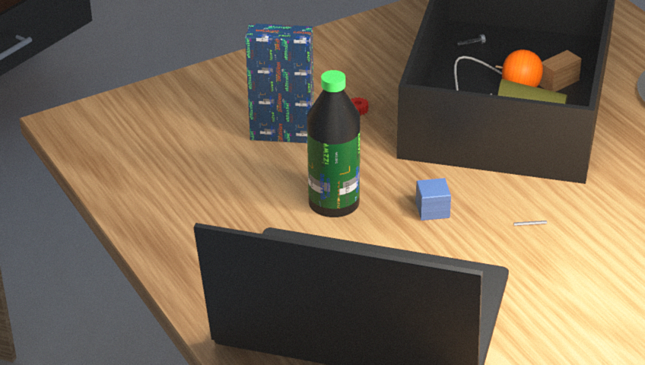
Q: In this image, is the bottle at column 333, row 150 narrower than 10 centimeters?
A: yep
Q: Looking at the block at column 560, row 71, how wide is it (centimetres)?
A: 5
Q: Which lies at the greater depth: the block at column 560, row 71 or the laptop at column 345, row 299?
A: block
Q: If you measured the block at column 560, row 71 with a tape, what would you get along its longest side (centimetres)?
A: 7
